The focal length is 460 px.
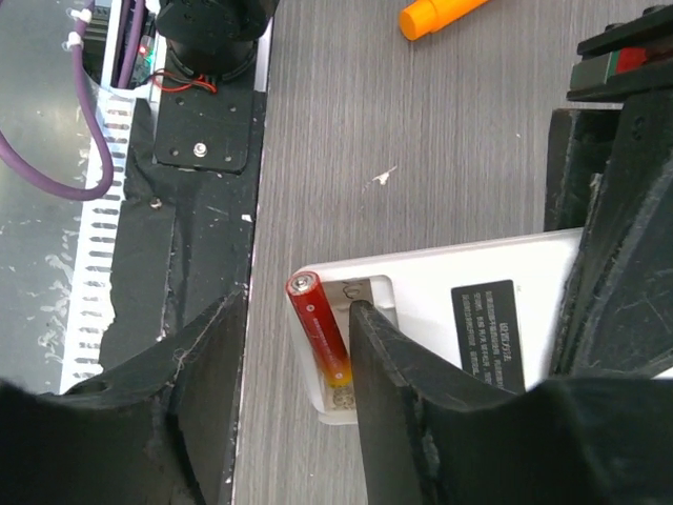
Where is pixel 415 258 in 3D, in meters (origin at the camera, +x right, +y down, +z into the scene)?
(0.023, 0.002, 0.133)

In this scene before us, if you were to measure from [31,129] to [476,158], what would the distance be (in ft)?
1.16

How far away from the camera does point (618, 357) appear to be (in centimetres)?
12.2

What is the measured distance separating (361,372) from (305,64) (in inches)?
12.41

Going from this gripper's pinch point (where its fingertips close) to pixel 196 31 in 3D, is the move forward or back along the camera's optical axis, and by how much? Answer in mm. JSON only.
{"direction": "forward", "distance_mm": 111}

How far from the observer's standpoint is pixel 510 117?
15.87 inches

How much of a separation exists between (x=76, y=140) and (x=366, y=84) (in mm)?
234

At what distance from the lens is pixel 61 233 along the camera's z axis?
320mm

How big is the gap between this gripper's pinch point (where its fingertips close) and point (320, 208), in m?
0.22

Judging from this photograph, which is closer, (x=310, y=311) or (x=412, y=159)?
(x=310, y=311)

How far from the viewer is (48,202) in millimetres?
320

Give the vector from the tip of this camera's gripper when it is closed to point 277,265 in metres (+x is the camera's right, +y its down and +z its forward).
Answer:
(-0.033, -0.007, 0.203)

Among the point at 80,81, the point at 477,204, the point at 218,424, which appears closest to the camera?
the point at 218,424

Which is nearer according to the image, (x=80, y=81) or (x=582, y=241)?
(x=582, y=241)

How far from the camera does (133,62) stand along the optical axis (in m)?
0.35

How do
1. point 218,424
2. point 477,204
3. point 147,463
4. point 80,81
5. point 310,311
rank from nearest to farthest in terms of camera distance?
point 147,463 < point 218,424 < point 310,311 < point 80,81 < point 477,204

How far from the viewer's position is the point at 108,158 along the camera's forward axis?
29.8cm

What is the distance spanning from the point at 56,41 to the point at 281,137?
18.7 cm

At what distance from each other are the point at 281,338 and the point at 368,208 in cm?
12.4

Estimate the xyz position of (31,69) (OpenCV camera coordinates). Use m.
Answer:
(-0.232, -0.139, 0.327)

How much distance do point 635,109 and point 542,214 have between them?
1.029ft

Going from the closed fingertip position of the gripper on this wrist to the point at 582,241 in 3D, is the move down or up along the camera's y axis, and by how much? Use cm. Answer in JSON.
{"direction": "up", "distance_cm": 2.0}

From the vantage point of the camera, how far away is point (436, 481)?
0.06 m

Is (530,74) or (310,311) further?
(530,74)

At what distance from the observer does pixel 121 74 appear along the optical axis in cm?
34.3

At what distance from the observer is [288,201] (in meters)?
0.36

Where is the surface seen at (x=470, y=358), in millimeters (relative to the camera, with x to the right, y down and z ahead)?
(39, 31, 137)
